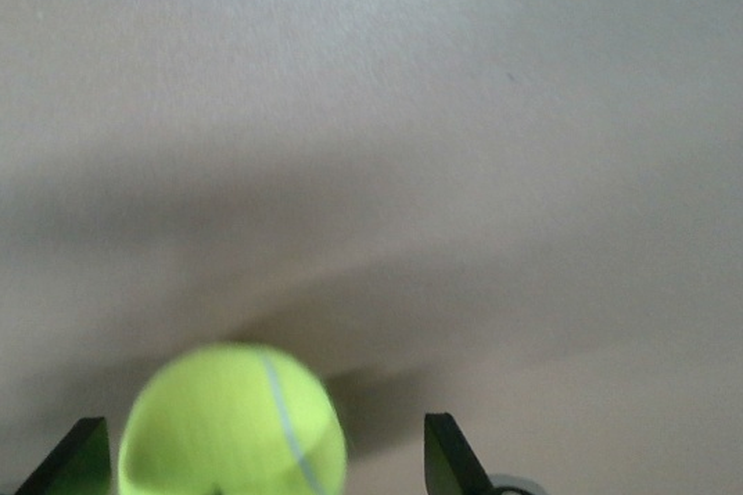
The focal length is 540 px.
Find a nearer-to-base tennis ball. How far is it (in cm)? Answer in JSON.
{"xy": [233, 454], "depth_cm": 13.2}
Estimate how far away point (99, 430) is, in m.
0.142
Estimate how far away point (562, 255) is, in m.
0.184
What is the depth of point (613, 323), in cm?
19.1
